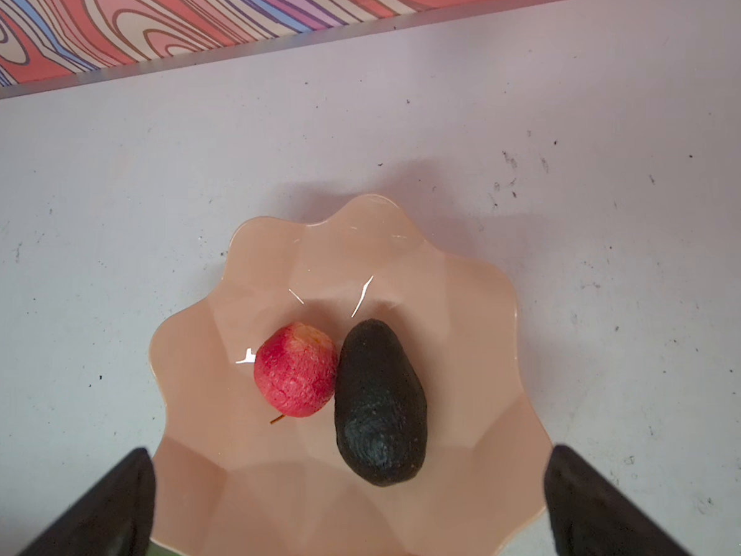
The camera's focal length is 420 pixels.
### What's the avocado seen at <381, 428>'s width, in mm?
55 millimetres

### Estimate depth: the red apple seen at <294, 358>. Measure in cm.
The red apple seen at <294, 358> sits about 26.9 centimetres away.

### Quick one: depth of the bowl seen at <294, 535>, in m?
I'd say 0.268 metres.

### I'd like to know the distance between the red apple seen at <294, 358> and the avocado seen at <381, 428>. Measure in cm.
My estimate is 6.8 centimetres.

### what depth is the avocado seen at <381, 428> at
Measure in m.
Maybe 0.240 metres.

